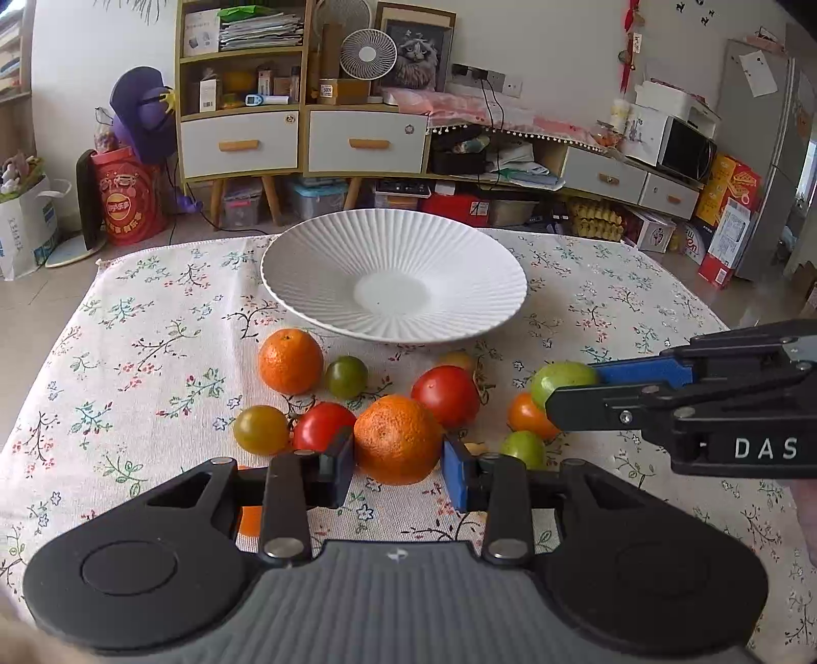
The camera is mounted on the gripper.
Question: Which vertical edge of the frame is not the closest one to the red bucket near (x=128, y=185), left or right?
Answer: Right.

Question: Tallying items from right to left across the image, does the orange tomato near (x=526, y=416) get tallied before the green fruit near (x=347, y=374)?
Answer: Yes.

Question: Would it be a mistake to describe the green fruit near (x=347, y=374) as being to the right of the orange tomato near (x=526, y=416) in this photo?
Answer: Yes.

